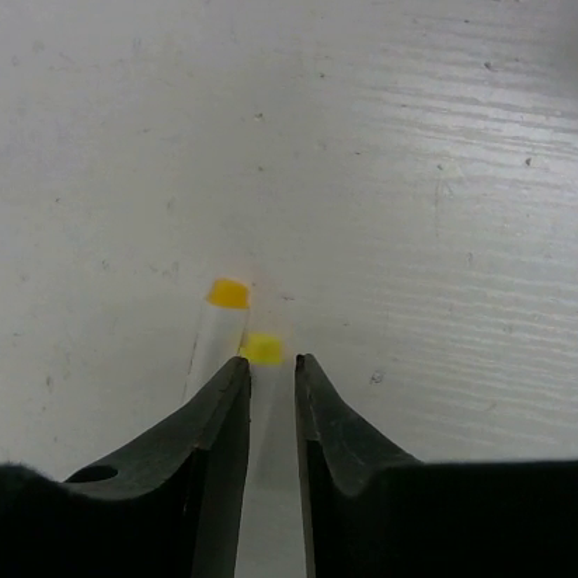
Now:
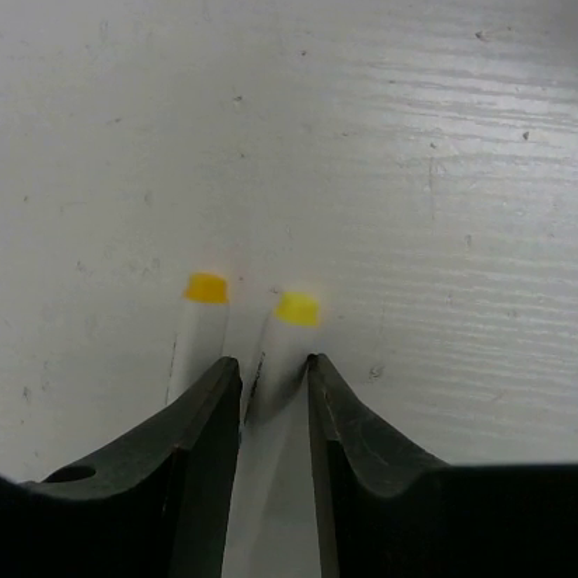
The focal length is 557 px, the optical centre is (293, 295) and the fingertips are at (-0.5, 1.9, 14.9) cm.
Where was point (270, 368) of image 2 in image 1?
[280, 371]
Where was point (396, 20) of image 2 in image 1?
[410, 48]
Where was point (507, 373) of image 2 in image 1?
[501, 385]
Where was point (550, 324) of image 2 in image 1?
[544, 341]
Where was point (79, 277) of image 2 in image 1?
[103, 275]
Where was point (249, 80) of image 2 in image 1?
[270, 99]
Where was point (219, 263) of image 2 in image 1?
[234, 268]
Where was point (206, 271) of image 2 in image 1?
[224, 276]
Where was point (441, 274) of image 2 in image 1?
[442, 288]
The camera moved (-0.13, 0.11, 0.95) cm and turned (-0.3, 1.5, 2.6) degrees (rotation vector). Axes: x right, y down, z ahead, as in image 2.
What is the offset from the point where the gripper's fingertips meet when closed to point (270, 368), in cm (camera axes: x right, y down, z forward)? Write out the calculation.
Match in image 1: (280, 371)
Lens distortion: small
Without the rotation = (280, 371) rotated by (0.3, -1.5, -2.6) degrees = (269, 369)
Disparity in x = 269 − 270 = -1 px, too small to triangulate
Depth ≈ 15.1 cm
Right of the camera = (x − centre x) × depth ÷ focal length = (270 − 293) × 15.1 ÷ 557 = -0.6 cm
Down from the camera = (y − centre y) × depth ÷ focal length = (368 − 295) × 15.1 ÷ 557 = 2.0 cm
Offset = (right, down, depth) − fingertips = (-0.6, 2.0, 15.1) − (-0.5, 1.9, 14.9) = (-0.1, 0.1, 0.2) cm
Would closing now pinch that exact spot? yes
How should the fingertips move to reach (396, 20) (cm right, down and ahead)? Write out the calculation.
Match in image 1: (410, 48)
Lens distortion: small
Without the rotation = (410, 48) rotated by (0.3, -1.5, -2.6) degrees = (384, 41)
Disparity in y = 41 − 20 = 21 px
Pixels from centre = 41 − 295 = -254 px
Depth = (focal length × move down − pixels from centre × move ahead) ÷ disparity = (557 × 0.11 − (-254) × 0.95) ÷ 21 = (61.27 − (-241.3)) ÷ 21 = 302.57 ÷ 21 = 14.4 cm
Right of the camera = (x − centre x) × depth ÷ focal length = (396 − 293) × 14.4 ÷ 557 = 2.7 cm
Down from the camera = (y − centre y) × depth ÷ focal length = (20 − 295) × 14.4 ÷ 557 = -7.1 cm
Offset = (right, down, depth) − fingertips = (2.7, -7.1, 14.4) − (-0.5, 1.9, 14.9) = (3.2, -9.0, -0.5) cm
Would closing now pinch that exact spot? no
